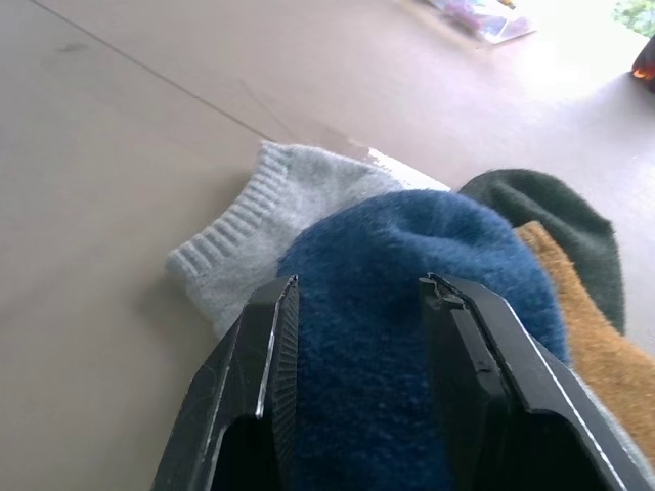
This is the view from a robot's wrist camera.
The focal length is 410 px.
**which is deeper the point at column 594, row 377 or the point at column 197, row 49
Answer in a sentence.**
In terms of distance to the camera, between the point at column 594, row 377 and the point at column 197, row 49 the larger belongs to the point at column 197, row 49.

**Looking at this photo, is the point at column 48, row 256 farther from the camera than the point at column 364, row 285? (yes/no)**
Yes

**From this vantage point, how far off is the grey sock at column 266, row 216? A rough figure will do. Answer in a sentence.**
The grey sock at column 266, row 216 is at a depth of 141 mm.

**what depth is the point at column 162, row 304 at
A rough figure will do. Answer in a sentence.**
From where the picture was taken, the point at column 162, row 304 is about 125 mm away.

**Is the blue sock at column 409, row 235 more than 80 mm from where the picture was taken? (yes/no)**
Yes

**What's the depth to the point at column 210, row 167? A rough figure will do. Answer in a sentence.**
In camera coordinates, the point at column 210, row 167 has a depth of 162 mm.

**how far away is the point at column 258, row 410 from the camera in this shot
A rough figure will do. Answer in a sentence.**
The depth of the point at column 258, row 410 is 57 mm.

